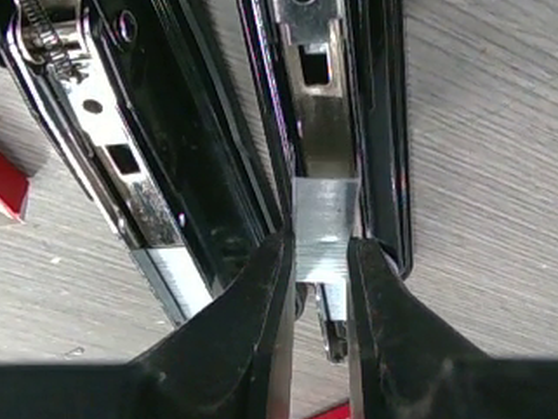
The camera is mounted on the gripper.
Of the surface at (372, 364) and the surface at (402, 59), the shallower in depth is the surface at (372, 364).
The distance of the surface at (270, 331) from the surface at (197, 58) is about 7cm.
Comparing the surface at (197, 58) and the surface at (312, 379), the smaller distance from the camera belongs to the surface at (197, 58).
